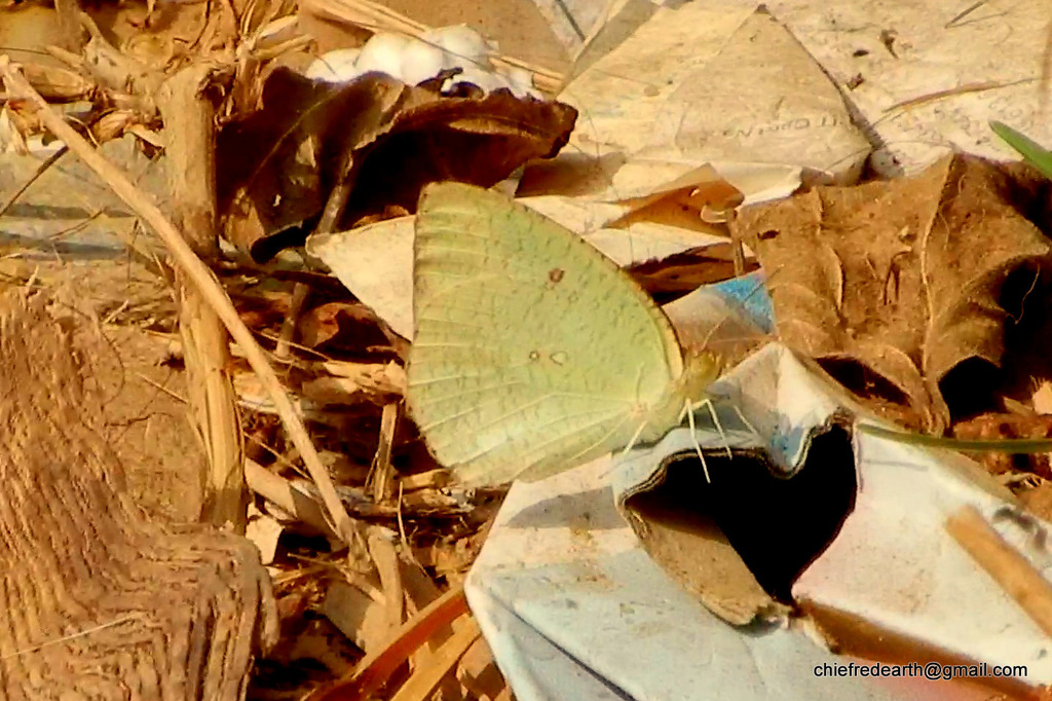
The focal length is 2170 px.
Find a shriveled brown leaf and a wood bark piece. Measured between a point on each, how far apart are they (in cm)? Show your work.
Shriveled brown leaf: at (368, 150), depth ≈ 23.2 cm
Wood bark piece: at (194, 309), depth ≈ 21.4 cm
Gap in the image plane ≈ 2.3 cm
Depth gap = 23.2 − 21.4 = 1.8 cm
Total distance = √(gap in the image plane² + depth gap²) = √(2.3² + 1.8²) = 2.9 cm
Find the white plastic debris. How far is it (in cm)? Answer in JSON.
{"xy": [427, 62], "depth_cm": 24.2}
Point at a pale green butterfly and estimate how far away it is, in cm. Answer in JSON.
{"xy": [533, 344], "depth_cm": 20.9}
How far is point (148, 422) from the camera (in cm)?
23.7
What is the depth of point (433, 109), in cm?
22.9
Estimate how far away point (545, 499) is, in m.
0.20
